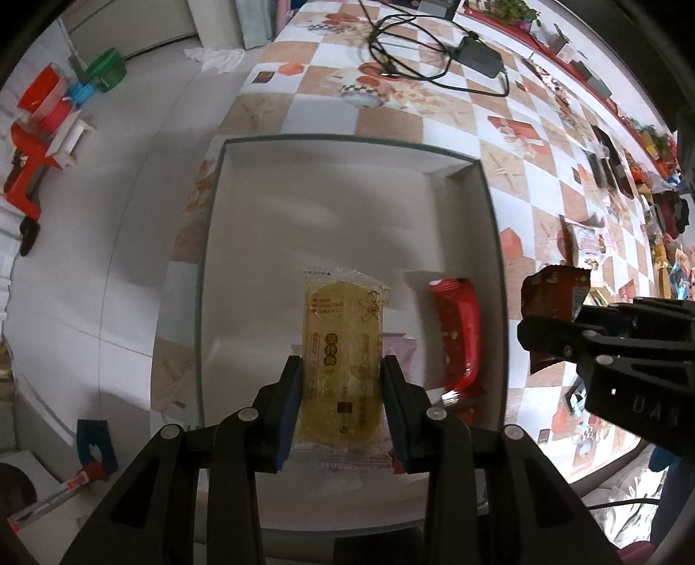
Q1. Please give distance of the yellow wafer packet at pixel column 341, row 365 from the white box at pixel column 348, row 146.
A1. 16.3 cm

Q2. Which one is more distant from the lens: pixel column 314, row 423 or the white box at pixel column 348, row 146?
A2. the white box at pixel column 348, row 146

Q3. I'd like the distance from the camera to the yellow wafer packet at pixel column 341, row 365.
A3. 11.8 cm

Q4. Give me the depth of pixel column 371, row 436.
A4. 10.8 cm

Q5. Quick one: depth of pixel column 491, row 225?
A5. 18.1 cm

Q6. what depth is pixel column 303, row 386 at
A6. 11.5 cm

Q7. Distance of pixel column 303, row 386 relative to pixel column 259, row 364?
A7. 7.9 cm

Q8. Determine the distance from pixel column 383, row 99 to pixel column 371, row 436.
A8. 29.6 cm

